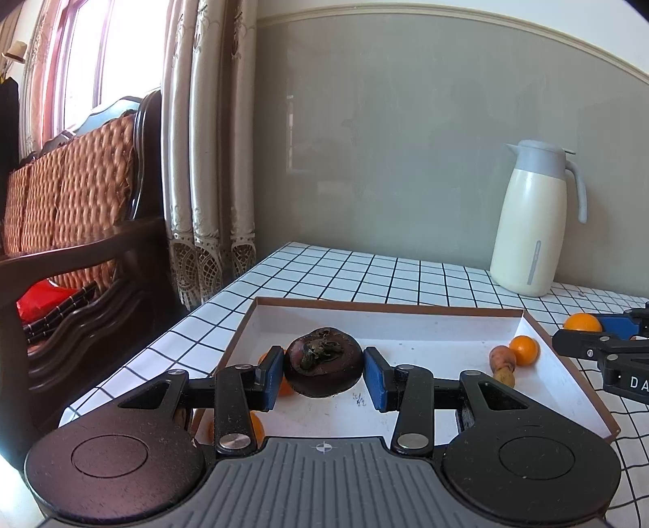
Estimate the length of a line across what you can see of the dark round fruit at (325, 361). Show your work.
True size: about 3.6 cm
Endpoints: (286, 378), (360, 347)
Size in the image = sqrt((360 - 286)^2 + (378 - 347)^2) = 80 px
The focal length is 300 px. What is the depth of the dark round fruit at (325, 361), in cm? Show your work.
Depth = focal length * true size / size in the image = 300 * 3.6 / 80 = 13.5 cm
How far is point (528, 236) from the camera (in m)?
0.431
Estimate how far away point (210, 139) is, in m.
0.542
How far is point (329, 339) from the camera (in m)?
0.135
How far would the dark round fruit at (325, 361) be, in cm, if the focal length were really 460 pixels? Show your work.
Depth = focal length * true size / size in the image = 460 * 3.6 / 80 = 20.7 cm
